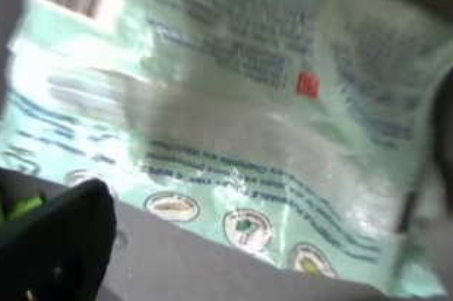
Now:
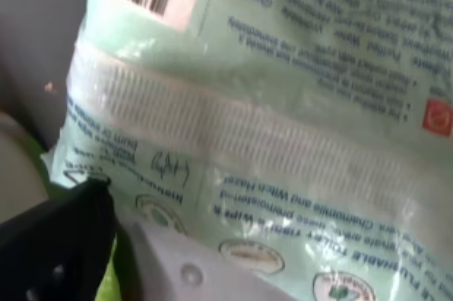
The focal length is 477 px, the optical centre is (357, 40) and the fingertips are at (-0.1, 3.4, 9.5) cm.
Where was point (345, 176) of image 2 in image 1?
[242, 133]
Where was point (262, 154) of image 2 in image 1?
[178, 121]
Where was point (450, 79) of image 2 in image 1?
[313, 56]
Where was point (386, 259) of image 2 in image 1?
[277, 195]
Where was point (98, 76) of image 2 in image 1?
[42, 69]
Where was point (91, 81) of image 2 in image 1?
[35, 73]
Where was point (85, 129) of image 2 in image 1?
[29, 113]
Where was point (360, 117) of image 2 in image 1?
[250, 88]
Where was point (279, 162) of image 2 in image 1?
[192, 127]
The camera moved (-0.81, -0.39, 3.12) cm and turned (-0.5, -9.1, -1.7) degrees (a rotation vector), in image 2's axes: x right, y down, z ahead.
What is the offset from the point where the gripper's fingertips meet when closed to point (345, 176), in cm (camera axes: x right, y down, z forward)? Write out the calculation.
Same point in image 1: (242, 133)
Lens distortion: small
With the camera's turn undone = (242, 133) rotated by (0.5, 9.1, 1.7) degrees = (317, 124)
Shift in y = 124 - 176 = -52 px
Pixels from centre = 124 - 40 = 84 px
Depth = (focal length * move down - pixels from centre * move ahead) / shift = (477 * (-0.39) - 84 * 3.12) / (-52) = (-186.03 - 262.08) / (-52) = -448.11 / (-52) = 8.6 cm
Right of the camera = (x - centre x) * depth / focal length = (345 - 357) * 8.6 / 477 = -0.2 cm
Down from the camera = (y - centre y) * depth / focal length = (176 - 40) * 8.6 / 477 = 2.5 cm
From the fingertips = (right, down, depth) - fingertips = (-0.2, 2.5, 8.6) - (-0.1, 3.4, 9.5) = (-0.1, -0.9, -0.9) cm
Is that point where the fingertips would close? maybe
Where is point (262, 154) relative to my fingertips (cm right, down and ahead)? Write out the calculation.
Same point in image 1: (178, 121)
Lens distortion: small
With the camera's turn undone = (178, 121) rotated by (0.5, 9.1, 1.7) degrees = (258, 109)
Shift in y = 109 - 154 = -45 px
Pixels from centre = 109 - 40 = 69 px
Depth = (focal length * move down - pixels from centre * move ahead) / shift = (477 * (-0.39) - 69 * 3.12) / (-45) = (-186.03 - 215.28) / (-45) = -401.31 / (-45) = 8.9 cm
Right of the camera = (x - centre x) * depth / focal length = (262 - 357) * 8.9 / 477 = -1.8 cm
Down from the camera = (y - centre y) * depth / focal length = (154 - 40) * 8.9 / 477 = 2.1 cm
From the fingertips = (right, down, depth) - fingertips = (-1.8, 2.1, 8.9) - (-0.1, 3.4, 9.5) = (-1.7, -1.3, -0.6) cm
Is that point where the fingertips would close? maybe
